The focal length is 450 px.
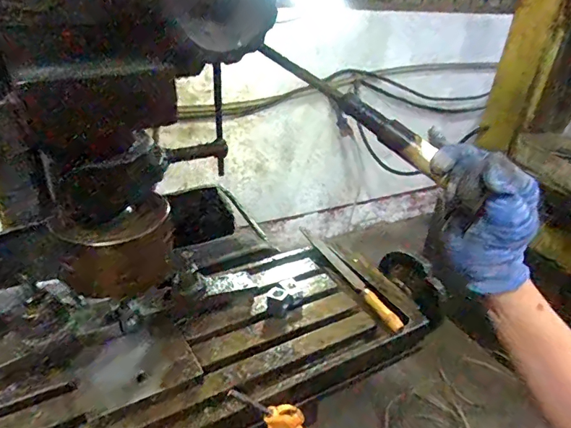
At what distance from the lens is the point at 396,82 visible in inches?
90.22

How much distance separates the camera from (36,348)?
0.515 meters

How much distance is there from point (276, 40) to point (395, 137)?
2028mm

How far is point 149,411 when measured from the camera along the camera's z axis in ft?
1.639

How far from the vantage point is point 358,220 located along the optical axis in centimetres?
255.8

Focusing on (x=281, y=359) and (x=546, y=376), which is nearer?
(x=546, y=376)

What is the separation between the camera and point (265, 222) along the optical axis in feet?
7.025

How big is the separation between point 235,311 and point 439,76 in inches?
82.99

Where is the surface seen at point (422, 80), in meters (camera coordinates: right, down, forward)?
(0.713, -0.695, 2.330)

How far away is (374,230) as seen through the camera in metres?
2.640

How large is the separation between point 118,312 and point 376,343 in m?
0.341

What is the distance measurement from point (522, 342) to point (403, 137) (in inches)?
8.15

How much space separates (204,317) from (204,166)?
1.303m

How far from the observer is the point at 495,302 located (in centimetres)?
39.2

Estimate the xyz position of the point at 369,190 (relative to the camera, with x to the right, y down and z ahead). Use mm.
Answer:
(461, -129, 2450)

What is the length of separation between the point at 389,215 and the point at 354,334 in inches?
78.68

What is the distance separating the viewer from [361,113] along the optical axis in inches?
16.90

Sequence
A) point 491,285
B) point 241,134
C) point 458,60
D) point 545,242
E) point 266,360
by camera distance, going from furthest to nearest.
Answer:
point 458,60, point 241,134, point 266,360, point 545,242, point 491,285

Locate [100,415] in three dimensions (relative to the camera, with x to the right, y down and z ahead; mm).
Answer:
(-198, 216, 479)

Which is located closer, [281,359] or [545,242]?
[545,242]

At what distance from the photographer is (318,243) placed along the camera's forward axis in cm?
78.5

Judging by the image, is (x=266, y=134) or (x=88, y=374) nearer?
(x=88, y=374)

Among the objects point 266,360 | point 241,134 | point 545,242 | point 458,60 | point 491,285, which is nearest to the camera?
point 491,285
